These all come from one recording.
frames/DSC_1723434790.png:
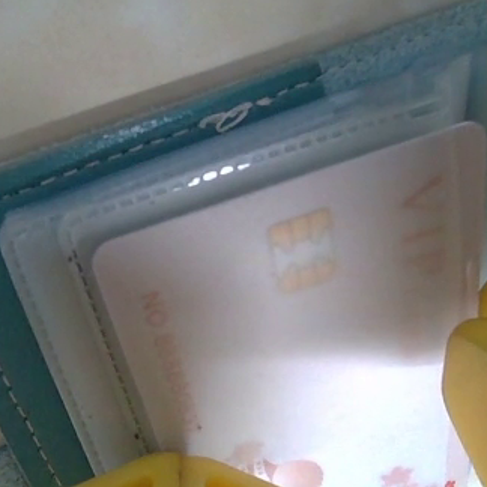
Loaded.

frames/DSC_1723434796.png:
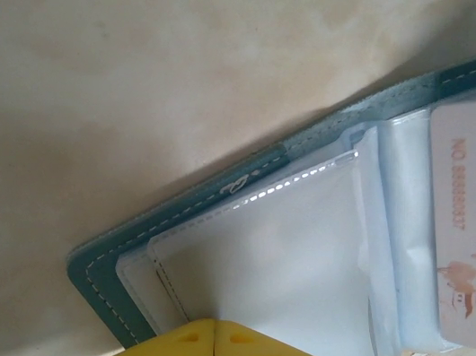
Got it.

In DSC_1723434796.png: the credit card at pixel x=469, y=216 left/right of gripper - Right
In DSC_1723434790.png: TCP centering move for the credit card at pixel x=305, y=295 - Right by 1.8 cm, up by 3.0 cm
